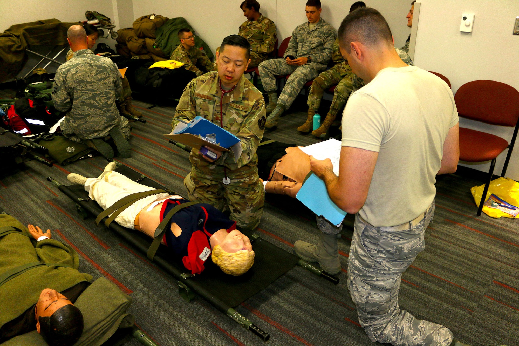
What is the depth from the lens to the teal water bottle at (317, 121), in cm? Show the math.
Edges: (315, 113), (315, 130)
Physical span across the view: about 21.1 cm
Span in the image = 130 - 113 = 17 px
Focal length: about 370 px
Depth = focal length * physical span / span in the image = 370 * 21.1 / 17 = 459.2 cm
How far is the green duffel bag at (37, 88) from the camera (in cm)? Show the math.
Edges: (24, 91), (52, 84)
Physical span across the view: about 37.2 cm
Span in the image = sqrt((52 - 24)^2 + (91 - 84)^2) = 29 px
Depth = focal length * physical span / span in the image = 370 * 37.2 / 29 = 474.6 cm
